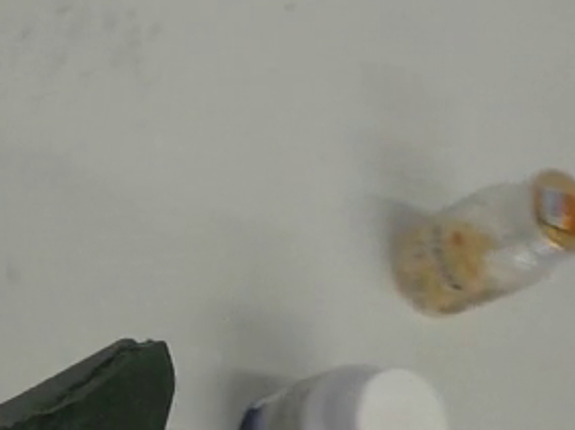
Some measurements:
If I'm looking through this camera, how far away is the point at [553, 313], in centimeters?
44.4 cm

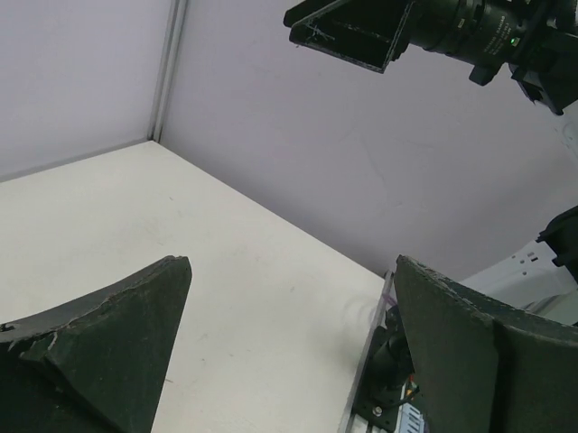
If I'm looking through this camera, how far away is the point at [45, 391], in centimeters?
6.5 cm

